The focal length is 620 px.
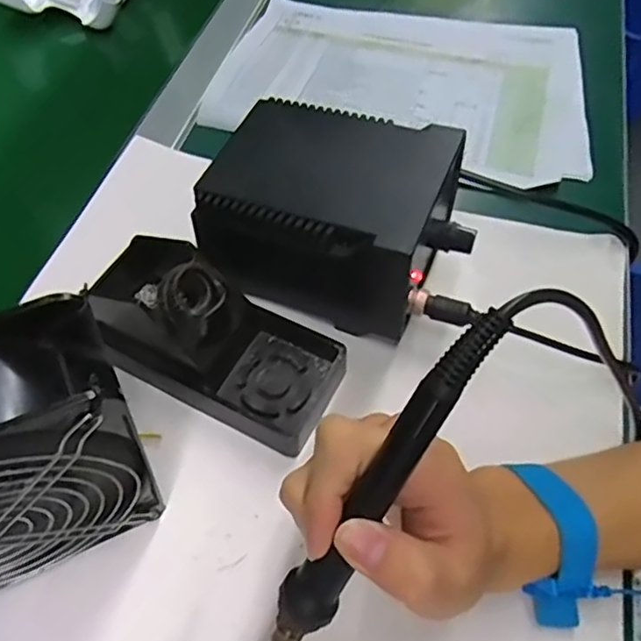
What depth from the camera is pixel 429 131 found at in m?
0.399

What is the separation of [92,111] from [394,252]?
457 millimetres

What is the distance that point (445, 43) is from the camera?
594mm

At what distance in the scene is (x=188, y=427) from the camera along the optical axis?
36.6 centimetres

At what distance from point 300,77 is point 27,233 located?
391mm

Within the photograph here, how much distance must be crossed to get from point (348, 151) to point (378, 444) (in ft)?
0.735

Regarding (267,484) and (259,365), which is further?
(259,365)

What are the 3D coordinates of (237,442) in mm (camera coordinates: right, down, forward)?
(-49, 71, 362)

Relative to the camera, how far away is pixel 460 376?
20.4 centimetres

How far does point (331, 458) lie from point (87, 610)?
0.185 metres

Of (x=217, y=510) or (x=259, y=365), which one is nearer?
(x=217, y=510)

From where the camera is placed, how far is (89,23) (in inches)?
23.00

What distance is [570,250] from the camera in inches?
17.89

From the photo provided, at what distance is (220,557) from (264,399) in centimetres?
9.1

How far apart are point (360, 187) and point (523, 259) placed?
148 millimetres

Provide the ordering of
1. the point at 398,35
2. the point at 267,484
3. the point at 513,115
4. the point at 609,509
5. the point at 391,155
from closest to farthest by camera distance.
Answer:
the point at 609,509 < the point at 267,484 < the point at 391,155 < the point at 513,115 < the point at 398,35

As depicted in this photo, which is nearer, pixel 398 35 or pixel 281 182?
pixel 281 182

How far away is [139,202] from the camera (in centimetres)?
45.7

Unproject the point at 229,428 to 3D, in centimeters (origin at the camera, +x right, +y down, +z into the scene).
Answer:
(-5.4, 6.4, 36.6)

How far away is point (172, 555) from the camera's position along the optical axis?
1.080 feet

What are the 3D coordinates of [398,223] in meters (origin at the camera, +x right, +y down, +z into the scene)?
(0.042, -0.054, 0.348)

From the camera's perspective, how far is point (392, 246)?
0.340 meters

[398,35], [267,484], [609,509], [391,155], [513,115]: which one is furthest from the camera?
[398,35]
